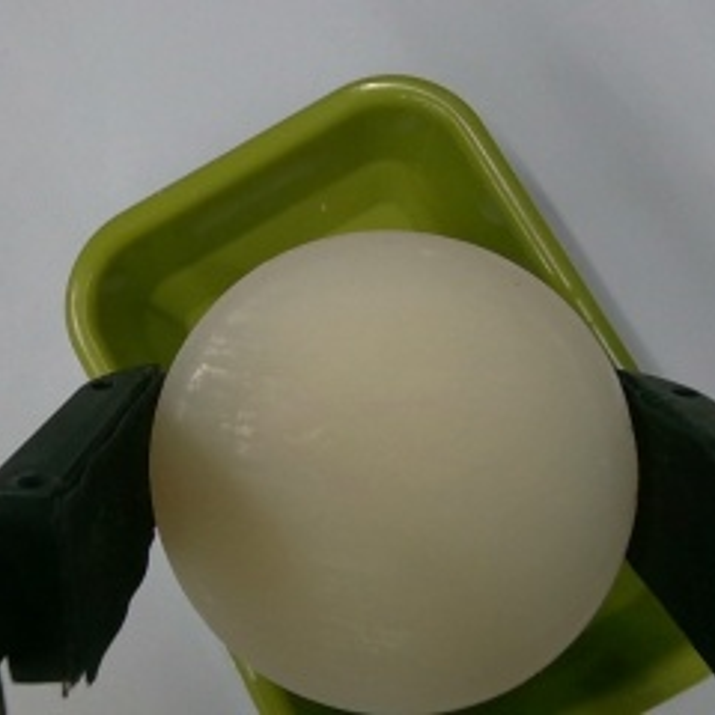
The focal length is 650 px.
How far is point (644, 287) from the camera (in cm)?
15.4
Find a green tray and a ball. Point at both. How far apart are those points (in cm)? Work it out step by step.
Green tray: at (382, 159), depth ≈ 14.3 cm
Ball: at (394, 478), depth ≈ 7.7 cm
Gap in the image plane ≈ 5.8 cm
Depth gap = 14.3 - 7.7 = 6.6 cm
Distance = √(gap in the image plane² + depth gap²) = √(5.8² + 6.6²) = 8.8 cm
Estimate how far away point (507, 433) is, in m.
0.08
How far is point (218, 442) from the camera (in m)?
0.08
